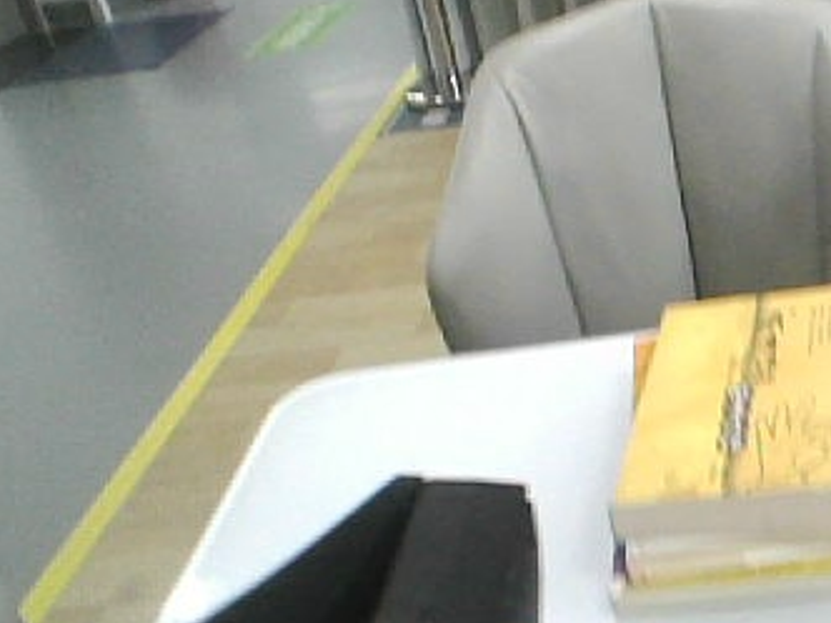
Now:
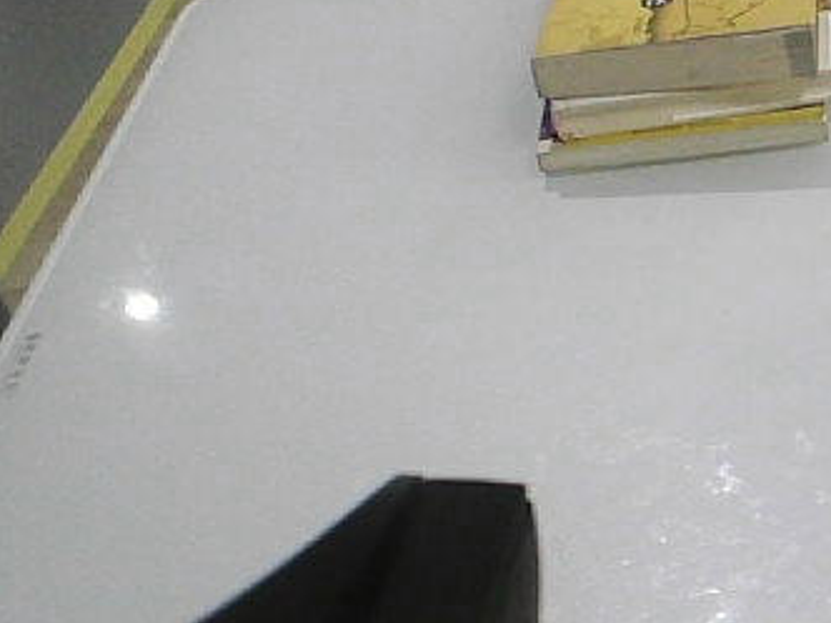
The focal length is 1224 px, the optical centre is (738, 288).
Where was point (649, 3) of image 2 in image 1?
[724, 448]
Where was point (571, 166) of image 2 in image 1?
[644, 606]
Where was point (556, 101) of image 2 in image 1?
[631, 541]
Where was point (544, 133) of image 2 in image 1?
[617, 569]
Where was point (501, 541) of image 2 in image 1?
on the gripper
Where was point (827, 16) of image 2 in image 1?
out of view
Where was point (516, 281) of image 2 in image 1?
out of view
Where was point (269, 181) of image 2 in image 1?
hidden
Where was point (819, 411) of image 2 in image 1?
out of view
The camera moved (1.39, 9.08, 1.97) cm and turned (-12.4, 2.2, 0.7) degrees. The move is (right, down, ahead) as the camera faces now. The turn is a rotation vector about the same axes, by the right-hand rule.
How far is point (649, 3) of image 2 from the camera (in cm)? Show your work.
In image 1: (724, 448)
Lens distortion: small
Corrected for the turn = (724, 448) rotated by (12.4, -2.2, -0.7) degrees = (677, 182)
Disparity in y = 182 - 3 = 179 px
Pixels from centre = 182 - 288 = -106 px
Depth = (focal length * move down - pixels from centre * move ahead) / disparity = (1224 * 9.08 - (-106) * 1.97) / 179 = (11113.92 - (-208.82)) / 179 = 11322.74 / 179 = 63.3 cm
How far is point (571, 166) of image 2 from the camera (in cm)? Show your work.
In image 1: (644, 606)
Lens distortion: small
Corrected for the turn = (644, 606) rotated by (12.4, -2.2, -0.7) degrees = (602, 336)
Disparity in y = 336 - 166 = 170 px
Pixels from centre = 336 - 288 = 48 px
Depth = (focal length * move down - pixels from centre * move ahead) / disparity = (1224 * 9.08 - 48 * 1.97) / 170 = (11113.92 - 94.56) / 170 = 11019.36 / 170 = 64.8 cm
